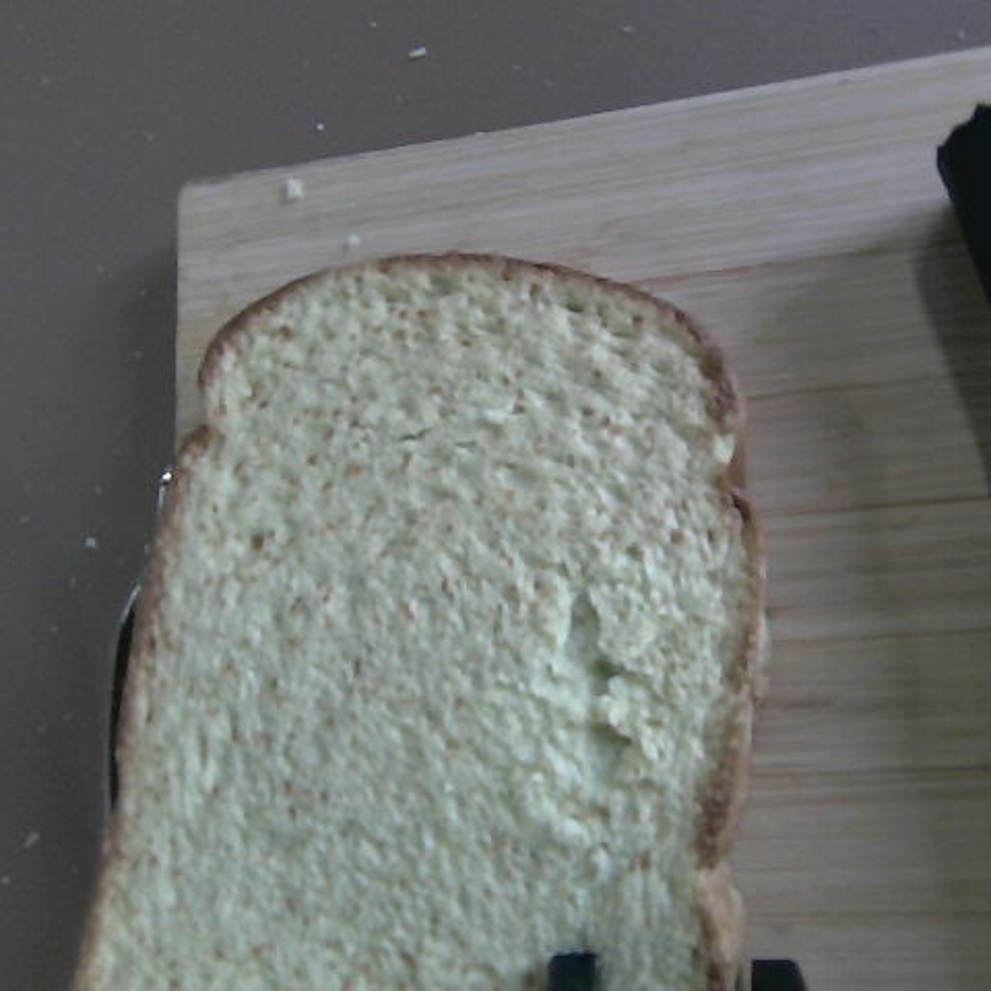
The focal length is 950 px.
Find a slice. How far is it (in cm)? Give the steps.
Position in the image: (436, 731)
Endpoints: (142, 611), (757, 662)
Apparent size = √((757 - 142)² + (662 - 611)²) = 617 px
Physical size ≈ 11.0 cm
Depth = focal length · physical size / apparent size = 950 · 11.0 / 617 = 16.9 cm
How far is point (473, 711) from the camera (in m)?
0.158
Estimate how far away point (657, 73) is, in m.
0.210
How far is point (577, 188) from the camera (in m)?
0.191
